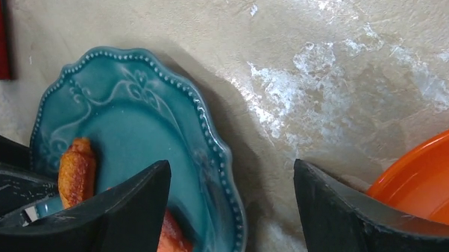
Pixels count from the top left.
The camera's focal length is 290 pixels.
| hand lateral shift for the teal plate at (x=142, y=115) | Left: 5.8 centimetres. |
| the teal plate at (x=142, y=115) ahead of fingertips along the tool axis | 4.9 centimetres. |
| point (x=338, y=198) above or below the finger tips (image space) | Below. |
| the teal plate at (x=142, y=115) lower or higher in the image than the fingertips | Higher. |
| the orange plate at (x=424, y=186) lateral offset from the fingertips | Right: 7.8 centimetres. |
